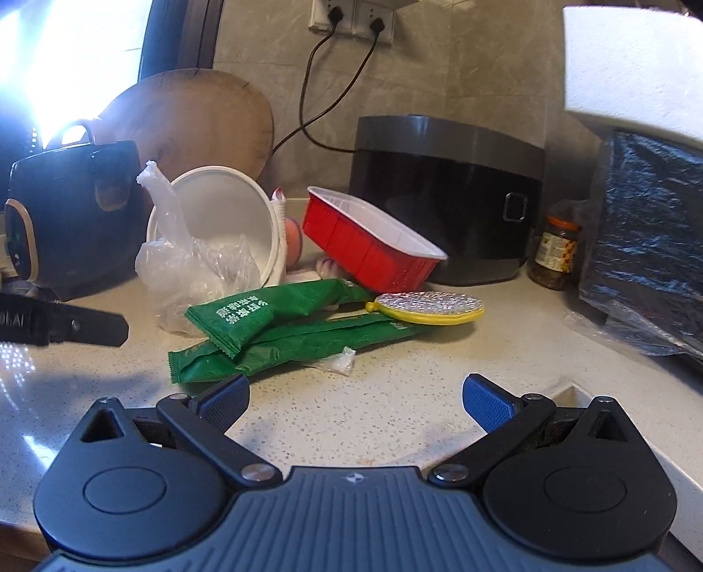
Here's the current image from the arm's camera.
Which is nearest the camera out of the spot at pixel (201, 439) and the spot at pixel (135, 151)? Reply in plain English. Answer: The spot at pixel (201, 439) sits closer.
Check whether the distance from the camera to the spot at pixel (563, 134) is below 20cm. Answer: nope
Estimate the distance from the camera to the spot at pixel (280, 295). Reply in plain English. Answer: 26.9cm or so.
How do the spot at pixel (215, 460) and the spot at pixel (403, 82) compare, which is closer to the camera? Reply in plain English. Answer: The spot at pixel (215, 460) is closer.
